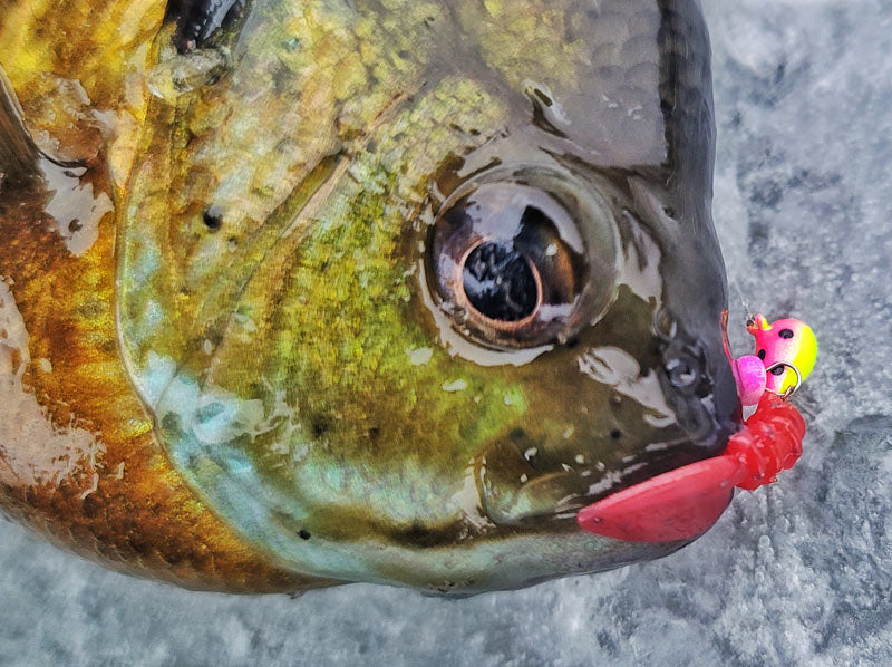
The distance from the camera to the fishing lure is 8.5 cm.
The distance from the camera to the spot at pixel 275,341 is 8.8 cm.
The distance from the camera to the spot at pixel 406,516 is 9.0 cm.
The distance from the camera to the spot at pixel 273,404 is 9.0 cm.
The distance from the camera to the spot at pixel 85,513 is 10.2 cm.
